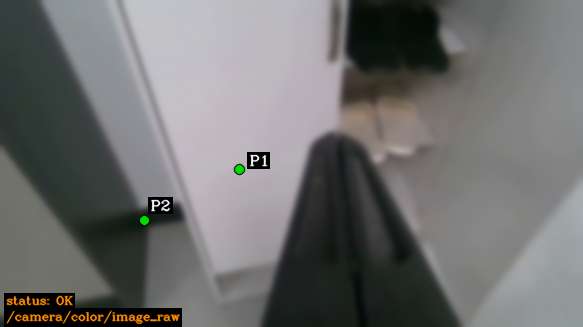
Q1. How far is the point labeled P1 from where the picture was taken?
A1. about 60.9 cm

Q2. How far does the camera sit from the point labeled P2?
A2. about 103.6 cm

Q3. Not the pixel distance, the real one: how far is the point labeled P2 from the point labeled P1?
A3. about 54.6 cm

